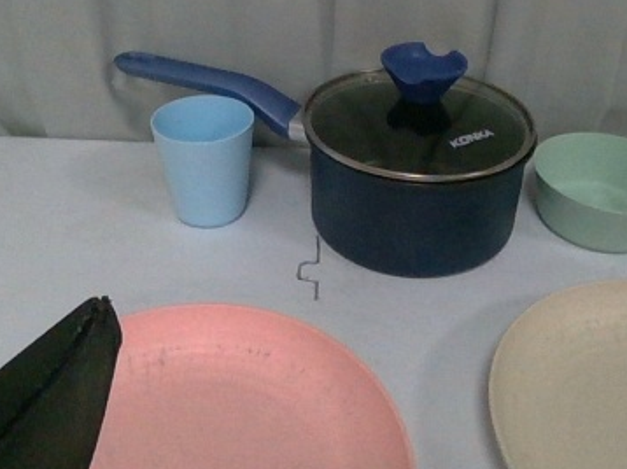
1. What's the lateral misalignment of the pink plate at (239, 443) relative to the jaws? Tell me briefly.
Probably 0.055 m left.
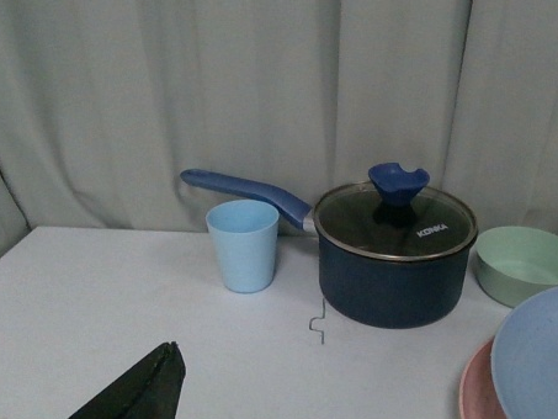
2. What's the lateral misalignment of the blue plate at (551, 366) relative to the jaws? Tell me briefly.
Probably 0.189 m right.
